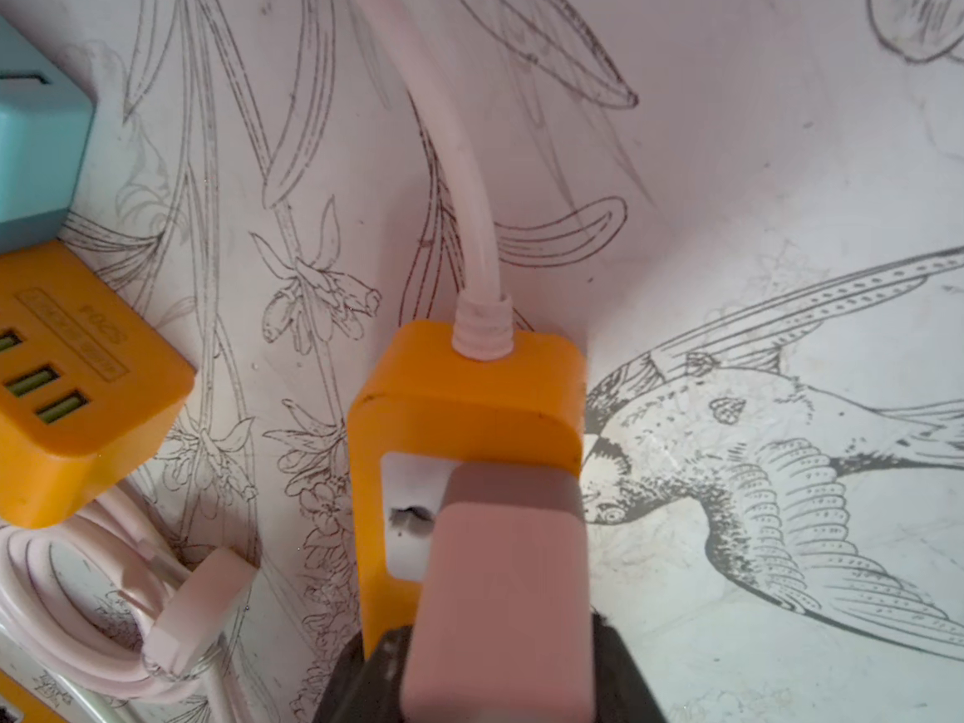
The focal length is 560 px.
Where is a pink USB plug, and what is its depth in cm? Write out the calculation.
Location: (495, 694)
Opposite edges: (408, 657), (592, 657)
Span in the image = 592 − 408 = 184 px
True span ≈ 2.4 cm
Depth = focal length × true span / span in the image = 560 × 2.4 / 184 = 7.3 cm
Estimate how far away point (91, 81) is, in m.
0.15
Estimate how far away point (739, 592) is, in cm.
15.3
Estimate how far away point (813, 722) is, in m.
0.16
